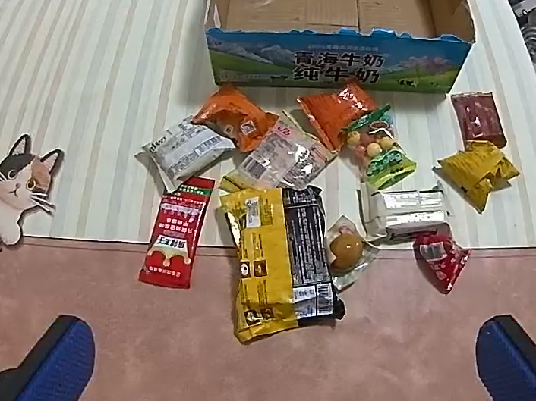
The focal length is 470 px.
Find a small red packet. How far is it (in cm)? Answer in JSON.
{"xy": [181, 209], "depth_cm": 50.0}
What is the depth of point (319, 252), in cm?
45.1
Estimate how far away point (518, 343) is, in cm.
9.2
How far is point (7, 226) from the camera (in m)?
0.50
